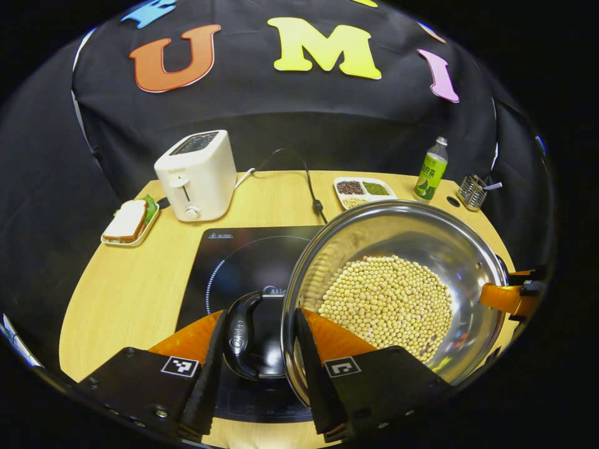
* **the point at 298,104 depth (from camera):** 485 millimeters.
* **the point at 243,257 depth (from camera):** 270 millimeters.
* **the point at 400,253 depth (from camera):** 232 millimeters.
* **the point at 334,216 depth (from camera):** 419 millimeters.
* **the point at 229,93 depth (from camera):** 424 millimeters.
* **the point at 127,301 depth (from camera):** 216 millimeters.
